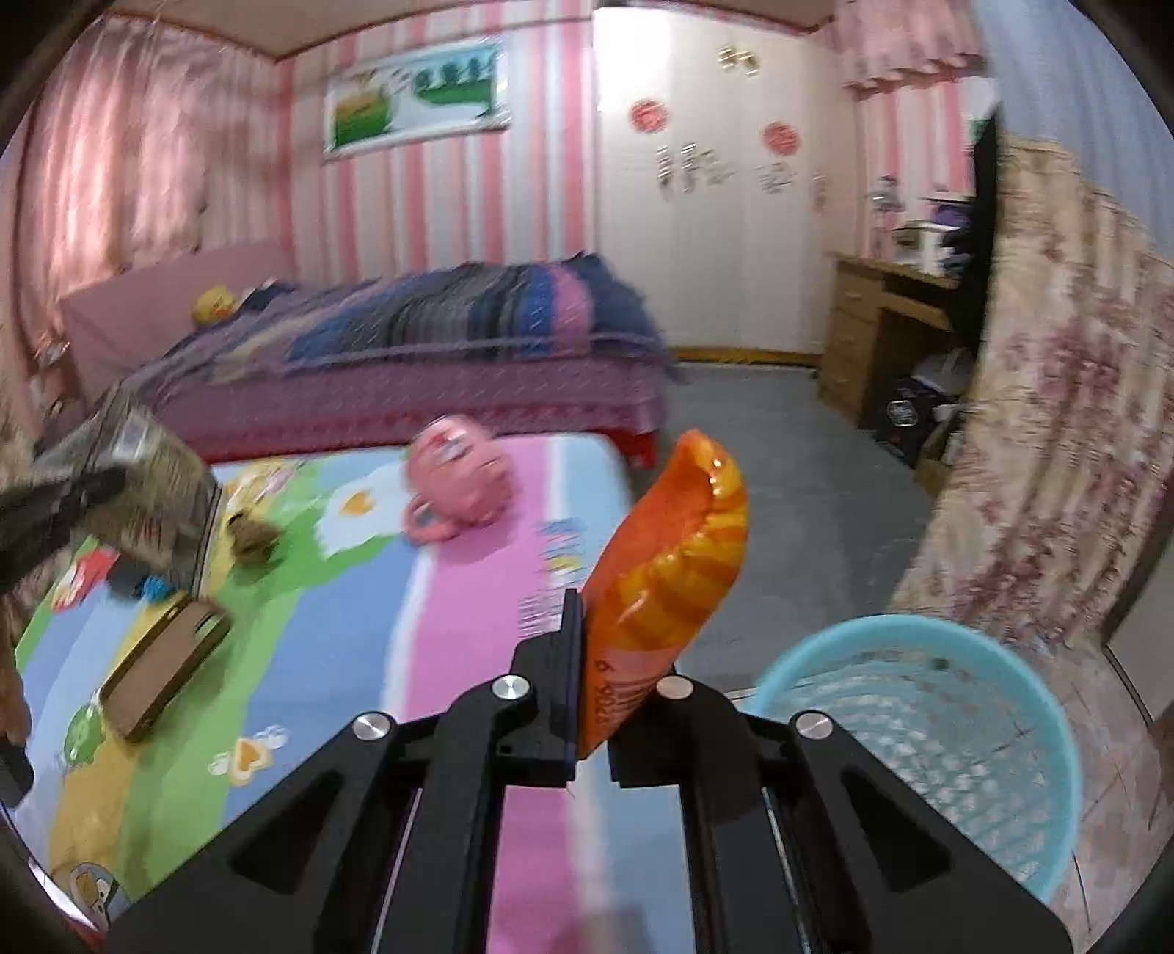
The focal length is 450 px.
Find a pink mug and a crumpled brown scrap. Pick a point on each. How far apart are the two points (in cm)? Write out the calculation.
Pink mug: pixel (458, 477), depth ~ 33.4 cm
Crumpled brown scrap: pixel (252, 536), depth ~ 30.4 cm
Offset across the image ~ 19.3 cm
Depth offset = 33.4 - 30.4 = 3.0 cm
Straight-line distance = sqrt(offset across the image**2 + depth offset**2) = sqrt(19.3**2 + 3.0**2) = 19.5 cm
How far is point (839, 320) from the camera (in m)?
1.776
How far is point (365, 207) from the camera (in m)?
2.391
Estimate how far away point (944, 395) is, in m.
1.307
